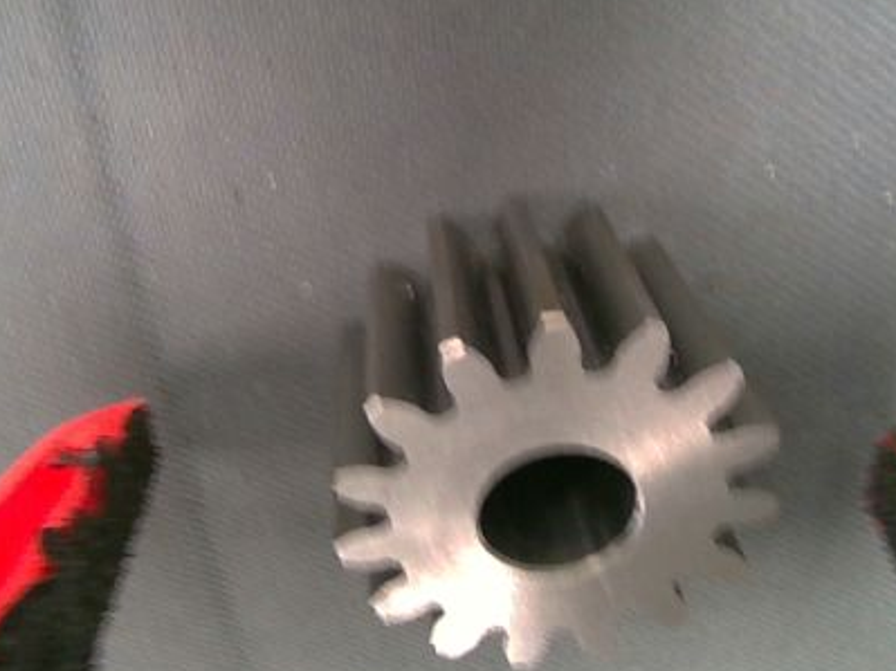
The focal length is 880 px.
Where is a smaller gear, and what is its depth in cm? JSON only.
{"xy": [546, 490], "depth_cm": 8.9}
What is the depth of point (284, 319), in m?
0.101
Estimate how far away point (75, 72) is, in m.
0.087
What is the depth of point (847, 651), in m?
0.135
